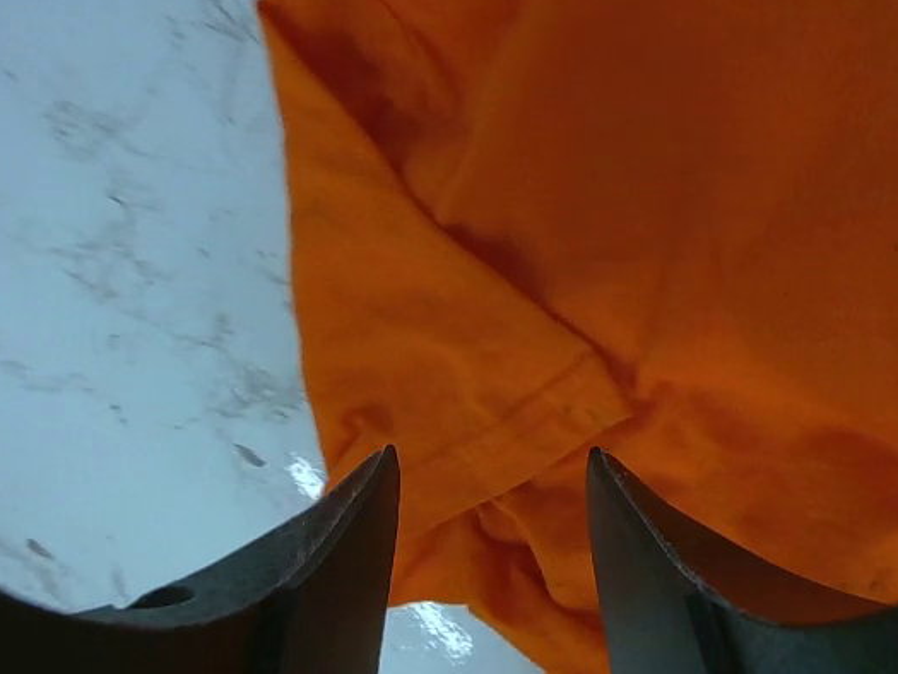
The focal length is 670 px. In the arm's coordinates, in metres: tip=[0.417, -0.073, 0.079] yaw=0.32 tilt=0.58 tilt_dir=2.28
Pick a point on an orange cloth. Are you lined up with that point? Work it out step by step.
Orange cloth: pixel (710, 221)
Going straight down, the gripper lands at: (530, 399)
Offset right in the image ~ 0.044 m
Offset up in the image ~ 0.051 m
Image right, in the arm's axes = (cos(yaw), sin(yaw)) = (cos(0.32), sin(0.32)) = (0.949, 0.315)
Image up, in the arm's axes = (-sin(yaw), cos(yaw)) = (-0.315, 0.949)
Move = offset right * image right + offset up * image up = 0.044 * (0.949, 0.315) + 0.051 * (-0.315, 0.949) = (0.026, 0.062) m
New position = tip + move = (0.417, -0.073) + (0.026, 0.062) = (0.443, -0.011) m
Length of the move = sqrt(0.026**2 + 0.062**2) = 0.067 m
Lined up (within 0.02 m)? 0.067 >= 0.02, so no
